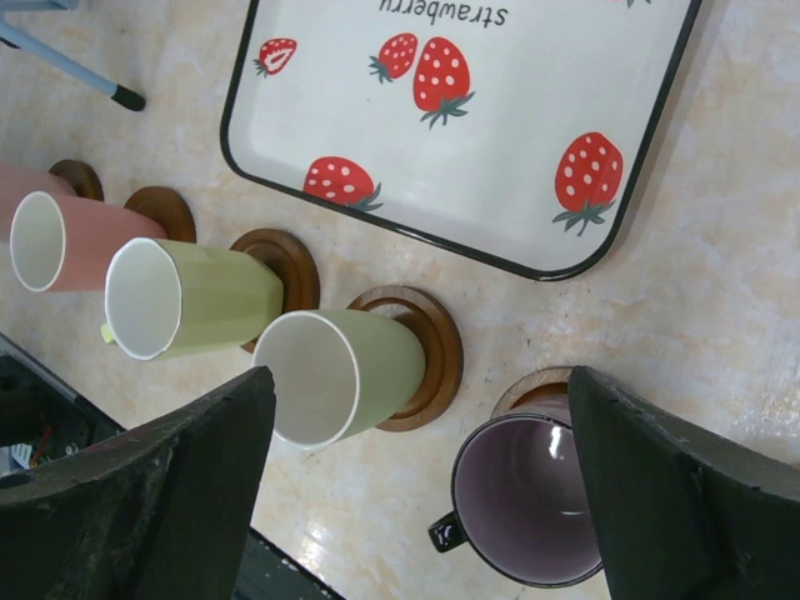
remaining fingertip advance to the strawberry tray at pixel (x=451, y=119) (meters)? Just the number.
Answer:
0.274
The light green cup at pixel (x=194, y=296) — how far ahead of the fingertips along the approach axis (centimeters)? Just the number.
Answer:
15.4
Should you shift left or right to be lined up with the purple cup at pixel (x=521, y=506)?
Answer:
right
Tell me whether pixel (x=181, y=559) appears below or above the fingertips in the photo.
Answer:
below
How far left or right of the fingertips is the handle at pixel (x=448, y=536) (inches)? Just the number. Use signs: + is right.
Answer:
0.4
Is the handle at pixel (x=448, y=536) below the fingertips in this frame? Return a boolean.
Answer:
true
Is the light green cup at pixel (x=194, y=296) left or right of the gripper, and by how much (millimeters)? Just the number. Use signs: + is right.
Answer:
-155
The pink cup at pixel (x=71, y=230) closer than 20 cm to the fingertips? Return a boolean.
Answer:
false
